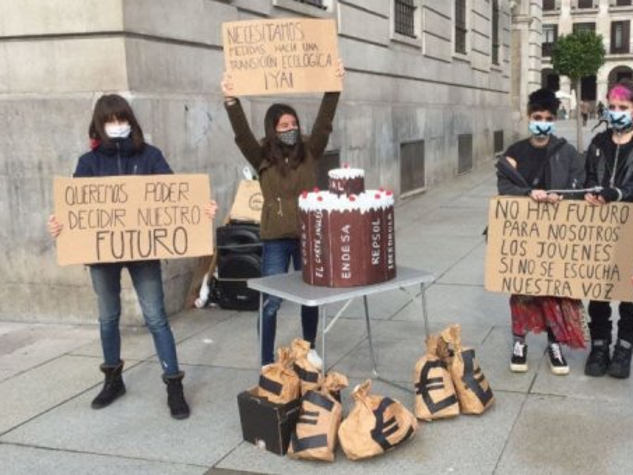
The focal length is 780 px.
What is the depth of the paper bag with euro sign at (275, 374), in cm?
403.5
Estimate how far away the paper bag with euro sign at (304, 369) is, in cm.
407.0
